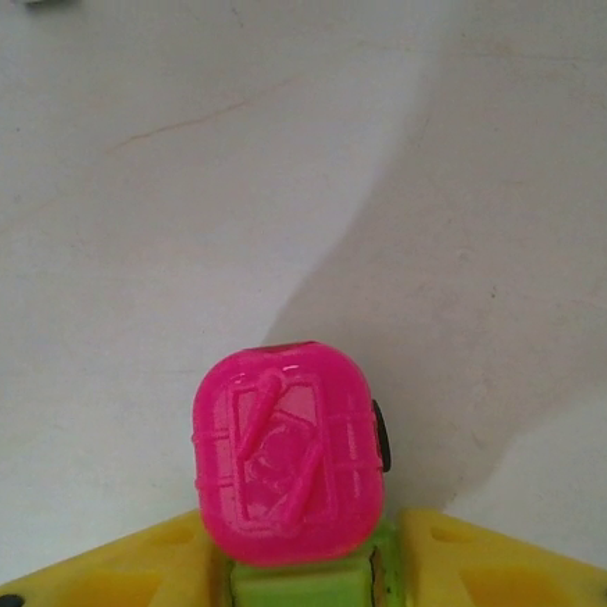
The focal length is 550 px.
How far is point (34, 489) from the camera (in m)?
0.104
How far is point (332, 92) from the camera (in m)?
0.111
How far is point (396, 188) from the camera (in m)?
0.109
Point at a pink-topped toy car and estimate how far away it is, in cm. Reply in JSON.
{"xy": [293, 457], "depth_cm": 7.2}
